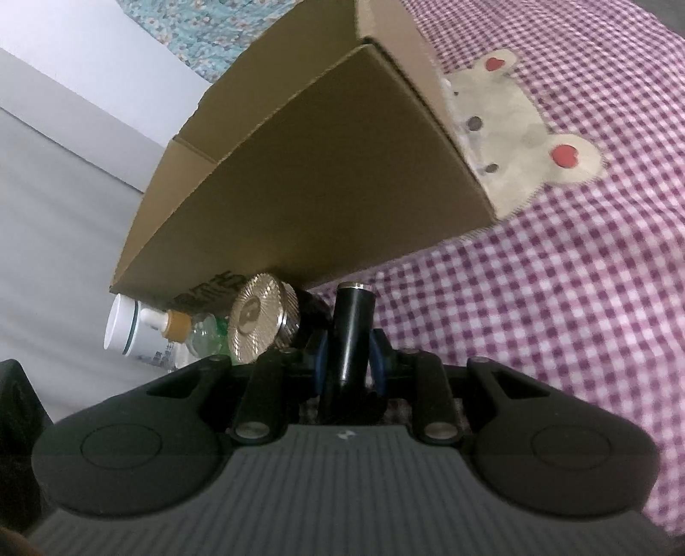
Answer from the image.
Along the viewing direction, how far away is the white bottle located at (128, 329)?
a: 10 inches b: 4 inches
a
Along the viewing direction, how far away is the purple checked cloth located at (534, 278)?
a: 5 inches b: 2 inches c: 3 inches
a
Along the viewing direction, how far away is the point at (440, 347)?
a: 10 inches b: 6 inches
b
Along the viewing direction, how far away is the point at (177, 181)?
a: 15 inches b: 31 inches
a
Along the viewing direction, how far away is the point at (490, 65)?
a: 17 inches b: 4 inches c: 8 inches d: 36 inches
c
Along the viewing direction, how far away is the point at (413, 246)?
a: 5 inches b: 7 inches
b
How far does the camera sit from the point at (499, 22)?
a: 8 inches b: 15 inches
a
